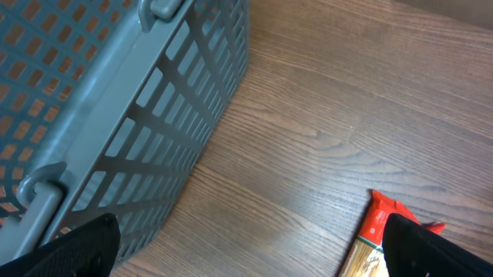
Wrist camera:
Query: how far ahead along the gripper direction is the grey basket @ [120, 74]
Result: 0.069 m
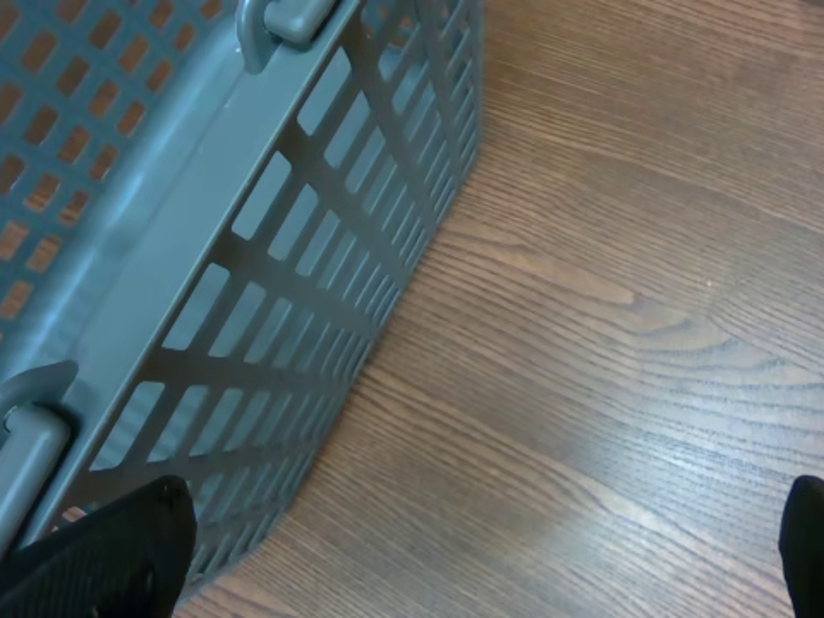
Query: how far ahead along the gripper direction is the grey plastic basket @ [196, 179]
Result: 0.059 m
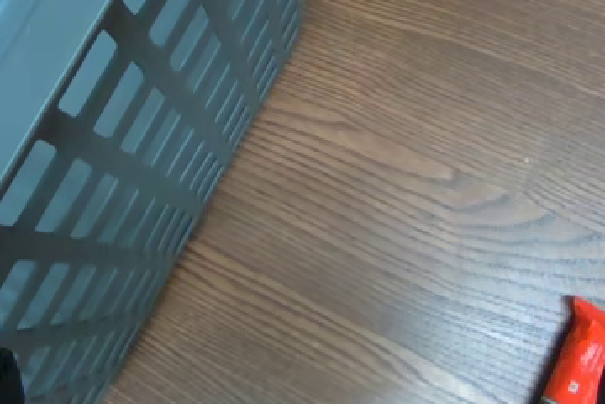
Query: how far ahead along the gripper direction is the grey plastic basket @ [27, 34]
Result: 0.062 m
